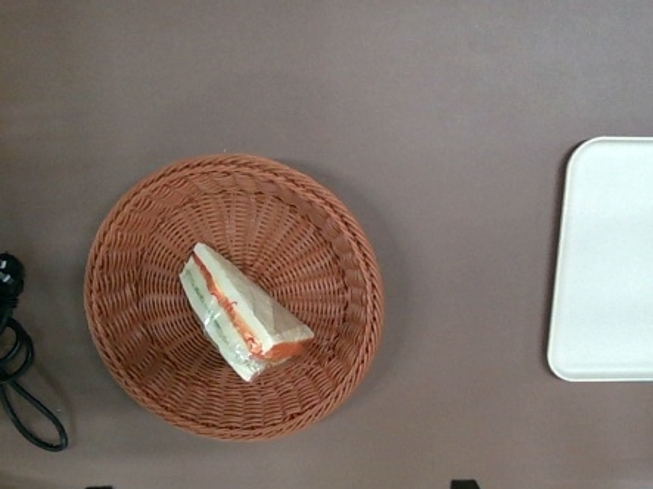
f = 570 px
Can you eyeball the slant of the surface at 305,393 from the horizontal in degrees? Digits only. 50
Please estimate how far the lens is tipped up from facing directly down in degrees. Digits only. 11
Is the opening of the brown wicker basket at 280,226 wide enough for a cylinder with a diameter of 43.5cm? No
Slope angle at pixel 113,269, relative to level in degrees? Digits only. 59
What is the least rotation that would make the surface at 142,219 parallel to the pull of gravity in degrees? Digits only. 32
